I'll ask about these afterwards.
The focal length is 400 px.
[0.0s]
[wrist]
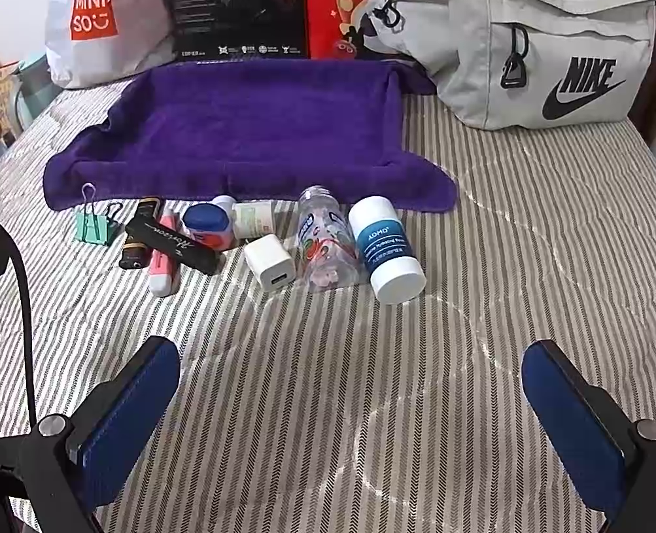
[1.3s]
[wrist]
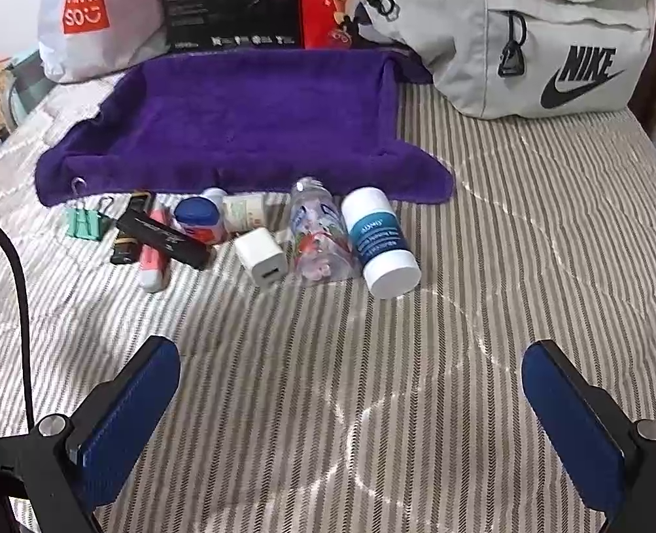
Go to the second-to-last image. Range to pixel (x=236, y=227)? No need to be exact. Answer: roughly 302 mm
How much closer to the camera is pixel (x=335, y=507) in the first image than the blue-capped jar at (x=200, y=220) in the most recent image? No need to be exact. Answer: 87 mm
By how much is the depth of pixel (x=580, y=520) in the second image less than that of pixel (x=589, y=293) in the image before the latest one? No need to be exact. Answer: 100 mm
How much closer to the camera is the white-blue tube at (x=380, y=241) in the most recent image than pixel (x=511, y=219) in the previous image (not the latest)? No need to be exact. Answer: 63 mm
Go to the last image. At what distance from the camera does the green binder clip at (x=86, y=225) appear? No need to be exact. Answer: roughly 314 mm
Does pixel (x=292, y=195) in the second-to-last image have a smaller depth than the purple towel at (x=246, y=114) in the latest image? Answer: yes
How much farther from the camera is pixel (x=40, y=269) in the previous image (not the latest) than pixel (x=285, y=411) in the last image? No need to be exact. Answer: 80 mm
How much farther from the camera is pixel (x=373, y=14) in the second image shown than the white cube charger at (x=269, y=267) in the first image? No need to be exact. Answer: 114 mm
